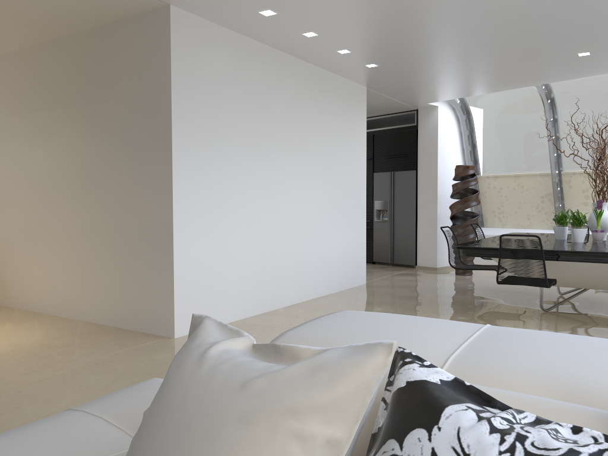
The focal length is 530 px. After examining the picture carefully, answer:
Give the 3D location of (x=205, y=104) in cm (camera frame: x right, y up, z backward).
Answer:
(-92, 115, -491)

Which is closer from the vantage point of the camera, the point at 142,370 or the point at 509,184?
the point at 142,370

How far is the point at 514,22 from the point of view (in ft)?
16.4

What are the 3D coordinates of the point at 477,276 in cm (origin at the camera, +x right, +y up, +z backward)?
(281, -80, -855)

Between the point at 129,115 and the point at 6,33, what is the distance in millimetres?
1702

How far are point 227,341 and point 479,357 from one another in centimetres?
55

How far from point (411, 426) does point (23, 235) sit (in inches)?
241

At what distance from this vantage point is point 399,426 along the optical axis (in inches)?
30.5

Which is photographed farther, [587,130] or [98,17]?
[587,130]

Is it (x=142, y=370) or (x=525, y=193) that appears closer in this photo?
(x=142, y=370)

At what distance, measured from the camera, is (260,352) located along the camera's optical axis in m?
1.03

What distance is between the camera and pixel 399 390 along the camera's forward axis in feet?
2.78

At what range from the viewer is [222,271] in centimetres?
517

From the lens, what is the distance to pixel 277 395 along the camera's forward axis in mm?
816

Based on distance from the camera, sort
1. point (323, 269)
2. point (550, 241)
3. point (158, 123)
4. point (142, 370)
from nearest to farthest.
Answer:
point (142, 370), point (158, 123), point (550, 241), point (323, 269)

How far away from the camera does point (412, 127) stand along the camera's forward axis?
962 centimetres

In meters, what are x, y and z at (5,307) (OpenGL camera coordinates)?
(-3.44, -0.92, -6.07)

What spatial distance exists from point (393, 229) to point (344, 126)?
3352 mm

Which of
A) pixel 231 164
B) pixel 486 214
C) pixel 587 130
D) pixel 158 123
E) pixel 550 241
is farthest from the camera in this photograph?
pixel 486 214

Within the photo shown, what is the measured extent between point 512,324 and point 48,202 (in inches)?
195

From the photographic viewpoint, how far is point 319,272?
6.71 meters

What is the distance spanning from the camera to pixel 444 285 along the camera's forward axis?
7623 millimetres

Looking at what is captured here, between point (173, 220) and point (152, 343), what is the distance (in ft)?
3.50
